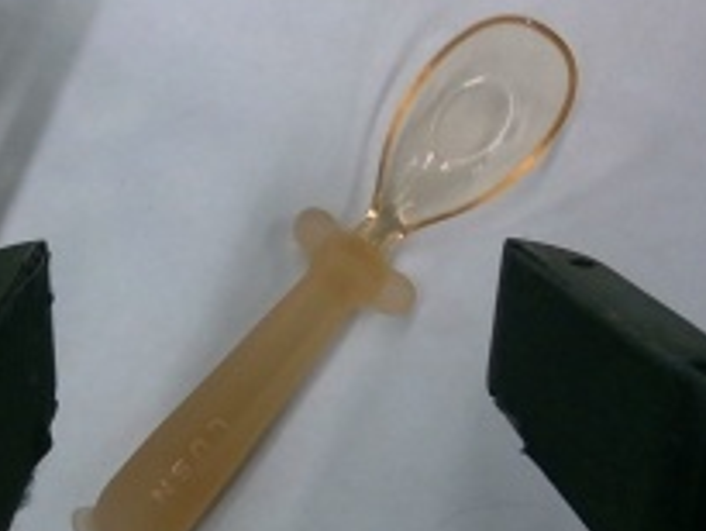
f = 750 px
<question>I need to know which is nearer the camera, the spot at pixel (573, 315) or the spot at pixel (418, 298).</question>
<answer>The spot at pixel (573, 315)</answer>
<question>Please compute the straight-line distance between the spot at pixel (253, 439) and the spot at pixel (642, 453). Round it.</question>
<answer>9 centimetres</answer>
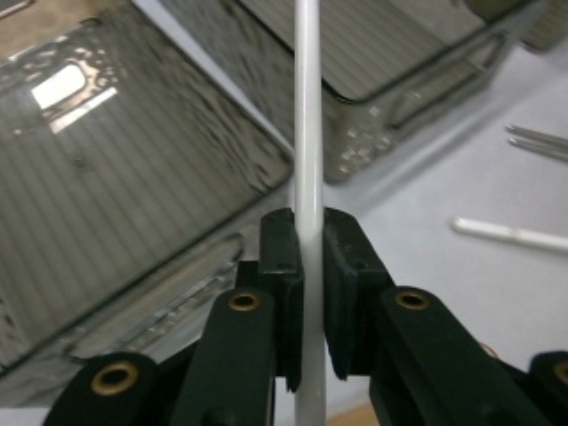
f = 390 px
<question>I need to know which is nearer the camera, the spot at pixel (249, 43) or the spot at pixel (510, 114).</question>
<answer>The spot at pixel (249, 43)</answer>
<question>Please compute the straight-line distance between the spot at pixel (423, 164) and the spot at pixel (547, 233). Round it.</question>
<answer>8 centimetres</answer>
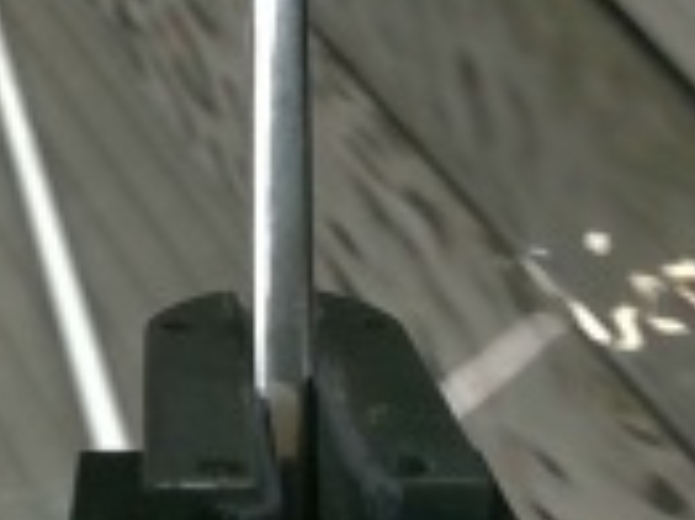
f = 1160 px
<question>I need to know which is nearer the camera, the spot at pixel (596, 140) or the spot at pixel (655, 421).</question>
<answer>The spot at pixel (655, 421)</answer>
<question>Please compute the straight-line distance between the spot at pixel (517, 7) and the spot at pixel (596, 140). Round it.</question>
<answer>3 centimetres</answer>
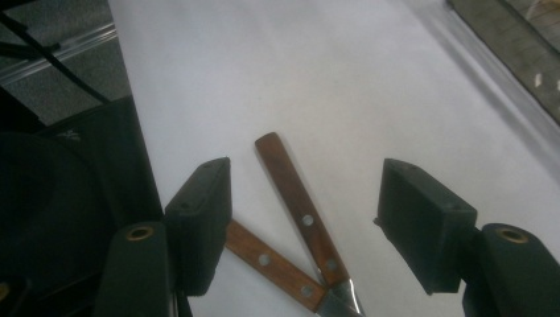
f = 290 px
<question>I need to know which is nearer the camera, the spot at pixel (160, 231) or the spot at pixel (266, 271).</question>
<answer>The spot at pixel (160, 231)</answer>
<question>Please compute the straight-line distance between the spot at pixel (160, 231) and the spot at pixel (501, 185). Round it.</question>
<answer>19 centimetres</answer>
